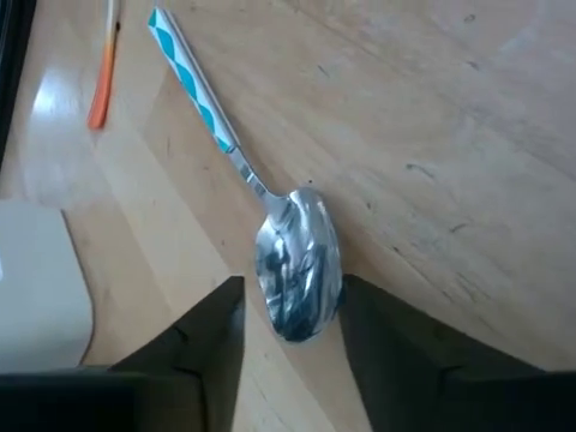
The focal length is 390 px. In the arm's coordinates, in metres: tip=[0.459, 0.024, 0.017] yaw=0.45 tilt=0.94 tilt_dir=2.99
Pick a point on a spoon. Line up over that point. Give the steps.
Spoon: pixel (297, 264)
Going straight down, the gripper lands at: (287, 287)
Offset right in the picture ≈ 0.004 m
Offset up in the picture ≈ 0.007 m
Picture right, in the arm's axes = (cos(yaw), sin(yaw)) = (cos(0.45), sin(0.45)) = (0.900, 0.435)
Picture up, in the arm's axes = (-sin(yaw), cos(yaw)) = (-0.435, 0.900)
Move = offset right · picture right + offset up · picture up = 0.004 · (0.900, 0.435) + 0.007 · (-0.435, 0.900) = (0.001, 0.008) m
Target = tip + move = (0.459, 0.024) + (0.001, 0.008) = (0.460, 0.032) m
Length of the move = √(0.001² + 0.008²) = 0.008 m
Already lined up (within 0.02 m)? 0.008 < 0.02, so yes
